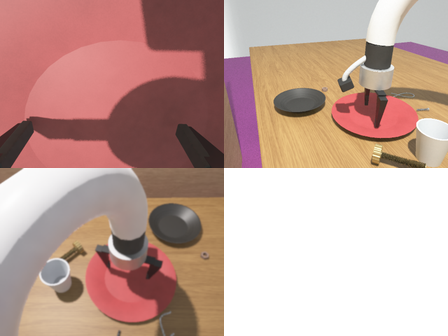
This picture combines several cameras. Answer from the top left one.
pixel x=163, y=166 rearward offset from pixel x=99, y=65 = 3.8 cm
depth reading for the plate at x=109, y=80 = 10.1 cm
pixel x=74, y=161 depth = 12.7 cm
pixel x=101, y=98 z distance from camera = 10.5 cm
farther from viewpoint pixel x=94, y=136 vs pixel x=156, y=61 = pixel x=94, y=136
